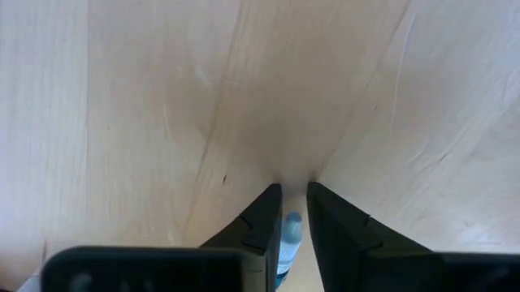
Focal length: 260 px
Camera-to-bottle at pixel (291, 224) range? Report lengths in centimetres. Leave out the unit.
11.7

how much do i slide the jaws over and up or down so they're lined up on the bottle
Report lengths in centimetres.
right: 0.3, down: 1.6

